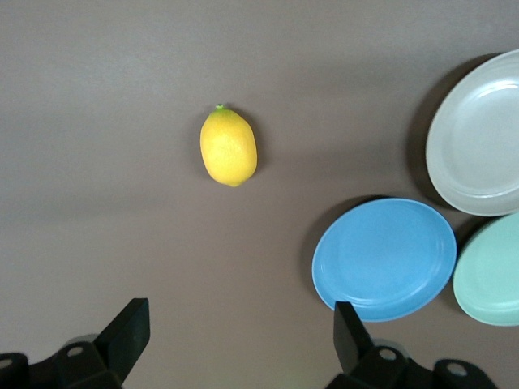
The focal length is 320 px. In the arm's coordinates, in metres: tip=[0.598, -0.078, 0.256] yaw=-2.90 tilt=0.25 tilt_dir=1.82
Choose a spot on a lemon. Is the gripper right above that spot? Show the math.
Lemon: pixel (229, 147)
Spot straight below the gripper: (252, 178)
Offset right in the picture: about -0.023 m
Offset up in the picture: about 0.052 m
Picture right, in the arm's axes = (cos(yaw), sin(yaw)) = (cos(-2.90), sin(-2.90)) = (-0.971, -0.239)
Picture up, in the arm's axes = (-sin(yaw), cos(yaw)) = (0.239, -0.971)
Move = offset right * picture right + offset up * picture up = -0.023 * (-0.971, -0.239) + 0.052 * (0.239, -0.971) = (0.035, -0.045) m
Goal = tip + move = (0.598, -0.078) + (0.035, -0.045) = (0.633, -0.123) m
Distance to move = sqrt(0.035^2 + (-0.045)^2) = 0.057 m
Lined up (within 0.02 m)? 0.057 >= 0.02, so no
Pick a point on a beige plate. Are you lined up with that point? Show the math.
Beige plate: pixel (478, 138)
Spot straight below the gripper: (252, 178)
Offset right in the picture: about 0.279 m
Offset up in the picture: about 0.049 m
Picture right, in the arm's axes = (cos(yaw), sin(yaw)) = (cos(-2.90), sin(-2.90)) = (-0.971, -0.239)
Picture up, in the arm's axes = (-sin(yaw), cos(yaw)) = (0.239, -0.971)
Move = offset right * picture right + offset up * picture up = 0.279 * (-0.971, -0.239) + 0.049 * (0.239, -0.971) = (-0.259, -0.114) m
Goal = tip + move = (0.598, -0.078) + (-0.259, -0.114) = (0.339, -0.192) m
Distance to move = sqrt((-0.259)^2 + (-0.114)^2) = 0.283 m
Lined up (within 0.02 m)? 0.283 >= 0.02, so no
